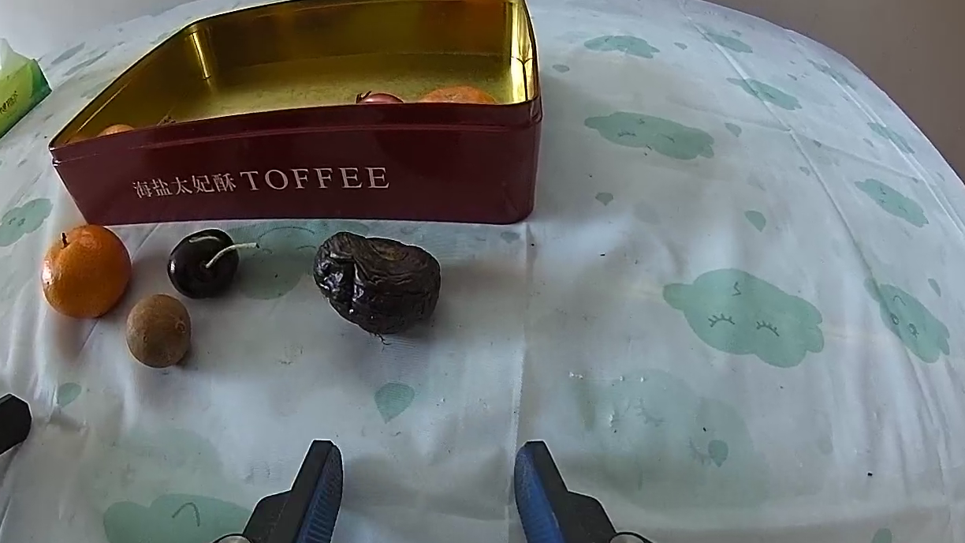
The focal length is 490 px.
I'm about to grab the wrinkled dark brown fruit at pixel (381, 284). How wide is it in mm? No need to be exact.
around 38 mm
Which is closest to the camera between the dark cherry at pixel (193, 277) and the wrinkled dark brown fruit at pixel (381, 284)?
the wrinkled dark brown fruit
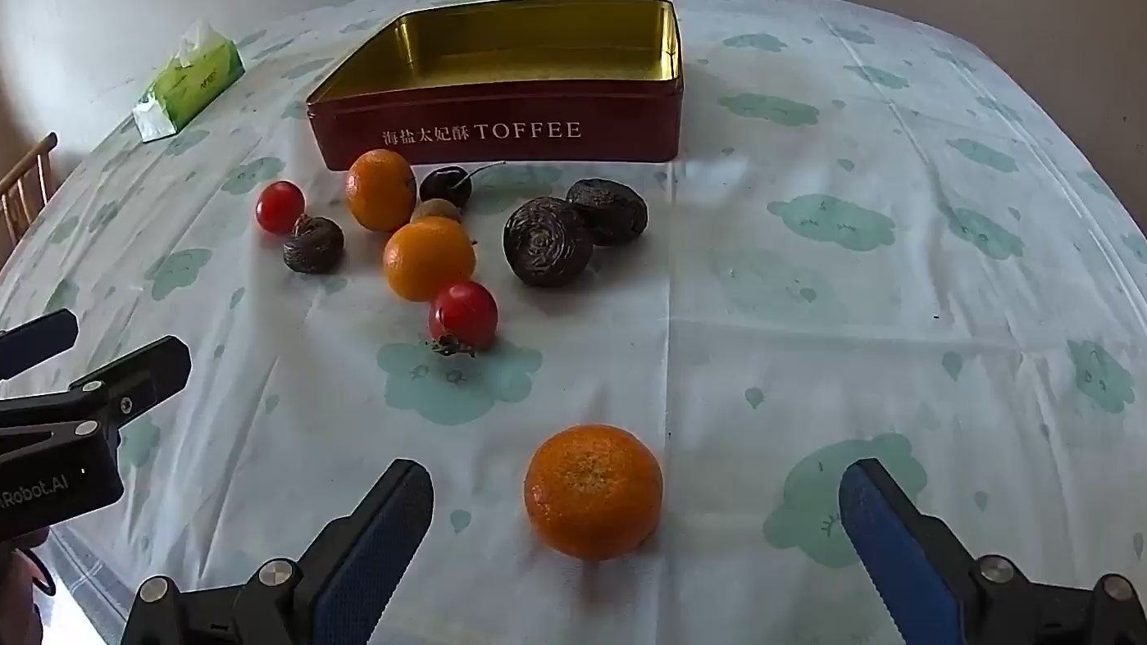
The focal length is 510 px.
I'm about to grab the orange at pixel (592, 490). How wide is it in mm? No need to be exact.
around 40 mm
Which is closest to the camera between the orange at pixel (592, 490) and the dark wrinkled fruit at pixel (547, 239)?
the orange
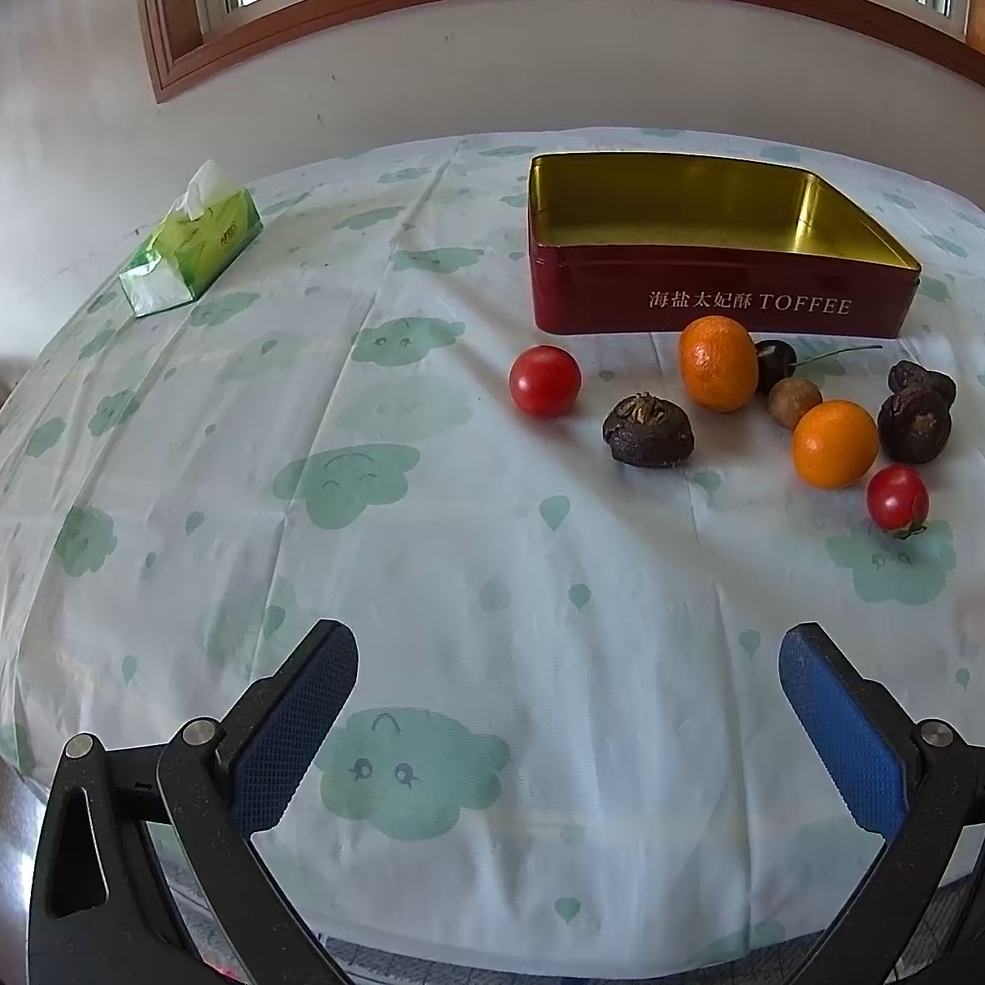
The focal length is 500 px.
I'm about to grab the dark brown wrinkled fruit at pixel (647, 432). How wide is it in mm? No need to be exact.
around 35 mm
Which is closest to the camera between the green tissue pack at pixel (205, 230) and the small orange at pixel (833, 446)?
the small orange
